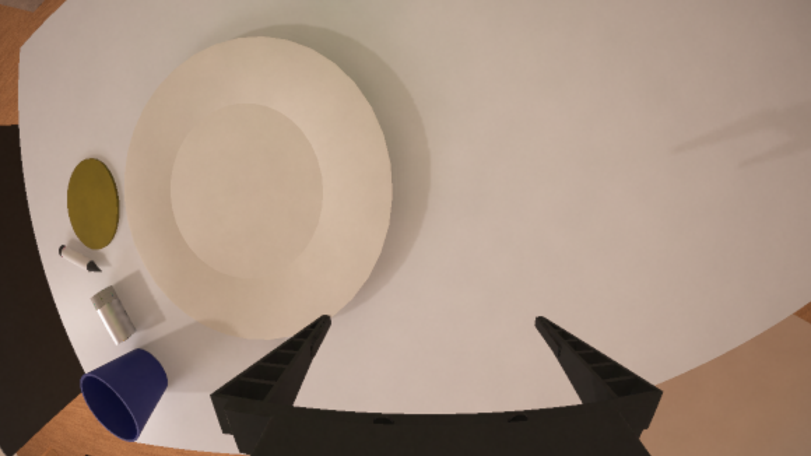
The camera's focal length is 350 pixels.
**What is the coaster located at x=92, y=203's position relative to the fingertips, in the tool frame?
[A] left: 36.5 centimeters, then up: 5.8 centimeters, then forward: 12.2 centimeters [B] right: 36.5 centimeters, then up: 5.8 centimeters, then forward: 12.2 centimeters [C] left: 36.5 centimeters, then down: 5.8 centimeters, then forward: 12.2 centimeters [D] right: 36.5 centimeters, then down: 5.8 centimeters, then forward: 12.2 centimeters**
[A]

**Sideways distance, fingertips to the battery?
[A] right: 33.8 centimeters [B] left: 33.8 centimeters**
[B]

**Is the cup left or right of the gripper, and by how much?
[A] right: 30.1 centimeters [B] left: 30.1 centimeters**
[B]

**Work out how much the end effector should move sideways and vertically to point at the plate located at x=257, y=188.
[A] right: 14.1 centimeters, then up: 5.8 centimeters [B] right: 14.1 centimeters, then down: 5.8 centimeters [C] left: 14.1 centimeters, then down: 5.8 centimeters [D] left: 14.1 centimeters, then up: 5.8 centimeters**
[D]

